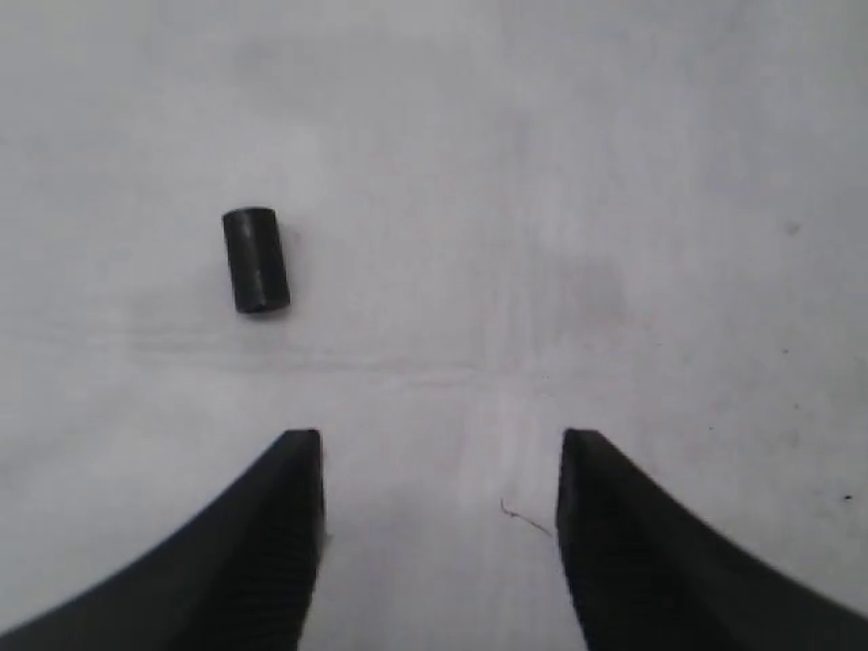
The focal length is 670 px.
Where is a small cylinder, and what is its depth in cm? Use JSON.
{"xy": [255, 259], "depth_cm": 22.6}
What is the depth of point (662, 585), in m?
0.073
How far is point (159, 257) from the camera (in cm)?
23.4
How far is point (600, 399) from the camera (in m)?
0.265
